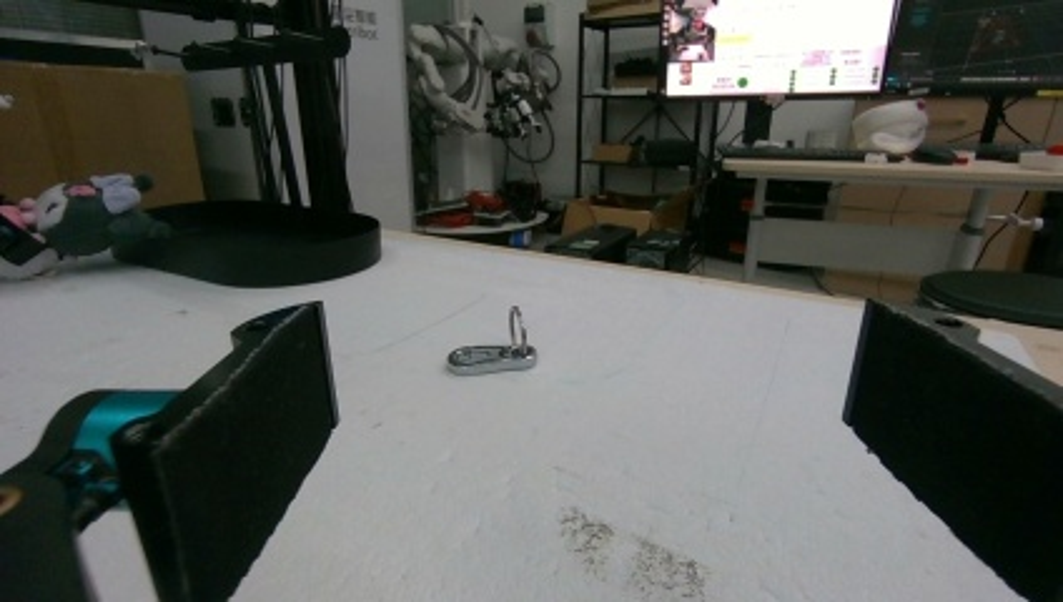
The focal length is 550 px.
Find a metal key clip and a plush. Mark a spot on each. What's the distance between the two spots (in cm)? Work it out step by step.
Metal key clip: at (475, 359), depth ~ 29.2 cm
Plush: at (91, 219), depth ~ 43.8 cm
Gap in the image plane ~ 34.1 cm
Depth gap = 43.8 - 29.2 = 14.6 cm
Distance = sqrt(gap in the image plane**2 + depth gap**2) = sqrt(34.1**2 + 14.6**2) = 37.1 cm
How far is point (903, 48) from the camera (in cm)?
146.8
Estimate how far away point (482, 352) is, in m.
0.30
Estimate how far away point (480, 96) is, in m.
2.88
